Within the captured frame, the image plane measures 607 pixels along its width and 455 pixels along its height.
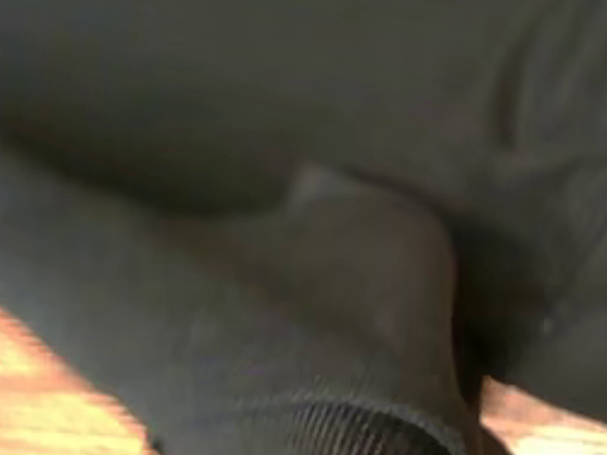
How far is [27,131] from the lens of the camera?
0.401 meters

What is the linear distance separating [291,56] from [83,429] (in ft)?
0.675

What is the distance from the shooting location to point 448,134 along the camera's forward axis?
0.308 metres

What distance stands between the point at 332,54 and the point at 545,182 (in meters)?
0.107

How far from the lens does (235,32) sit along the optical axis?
35.7 cm

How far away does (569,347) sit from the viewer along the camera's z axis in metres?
0.282

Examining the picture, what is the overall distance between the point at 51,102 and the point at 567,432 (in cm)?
27.9

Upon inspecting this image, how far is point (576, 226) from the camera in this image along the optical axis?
0.282 m

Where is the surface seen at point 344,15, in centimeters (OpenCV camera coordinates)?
(1.9, -8.9, 33.4)

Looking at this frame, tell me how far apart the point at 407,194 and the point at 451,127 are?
32 mm

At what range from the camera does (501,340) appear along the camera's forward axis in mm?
293

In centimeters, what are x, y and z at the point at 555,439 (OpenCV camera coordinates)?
(9.6, 8.2, 28.8)

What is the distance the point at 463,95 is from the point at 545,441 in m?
0.139

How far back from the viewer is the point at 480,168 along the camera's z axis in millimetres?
301

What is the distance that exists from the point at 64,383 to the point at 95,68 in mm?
152

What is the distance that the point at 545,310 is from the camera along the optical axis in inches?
11.23

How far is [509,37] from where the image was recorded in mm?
299

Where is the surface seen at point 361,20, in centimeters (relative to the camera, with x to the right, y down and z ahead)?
(2.5, -8.6, 33.0)
